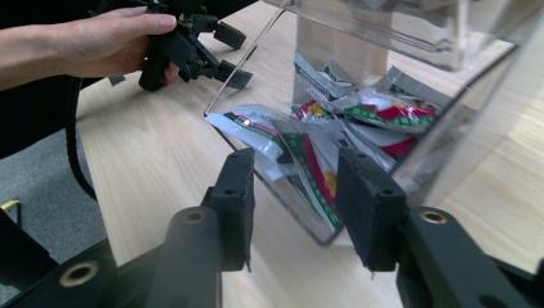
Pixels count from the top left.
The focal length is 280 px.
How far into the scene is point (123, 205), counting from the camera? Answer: 259 millimeters
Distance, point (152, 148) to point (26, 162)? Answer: 1570 millimeters
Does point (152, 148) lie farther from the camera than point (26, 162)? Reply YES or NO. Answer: NO
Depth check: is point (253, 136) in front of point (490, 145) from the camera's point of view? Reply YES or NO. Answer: YES
